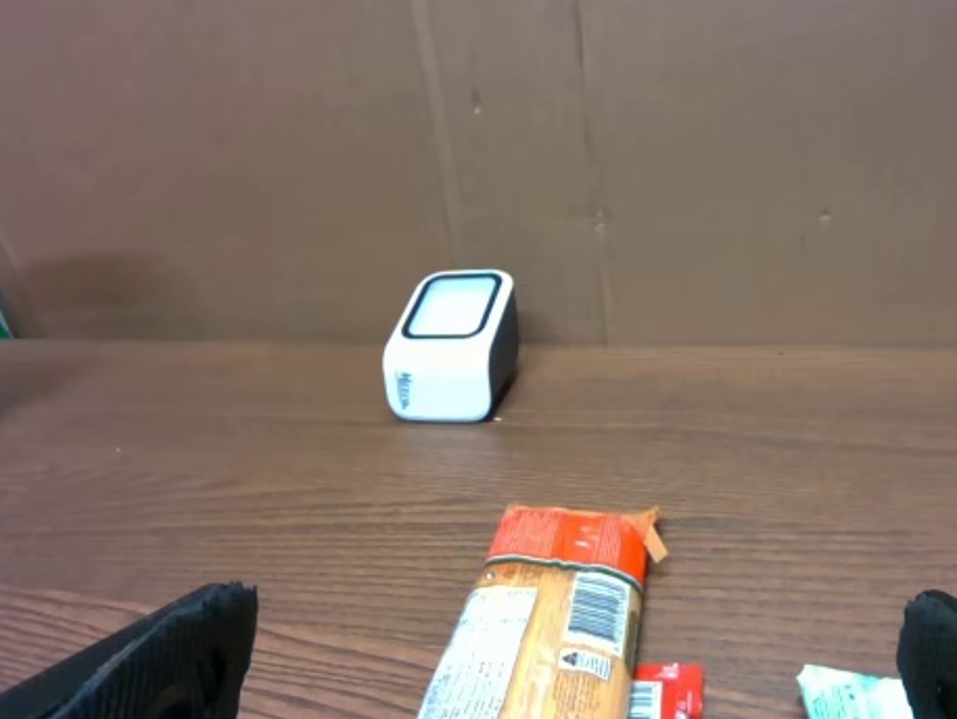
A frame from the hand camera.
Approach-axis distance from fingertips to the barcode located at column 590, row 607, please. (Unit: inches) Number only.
6.5

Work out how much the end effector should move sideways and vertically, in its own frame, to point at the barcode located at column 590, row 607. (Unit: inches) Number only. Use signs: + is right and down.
(0.2, 6.1)

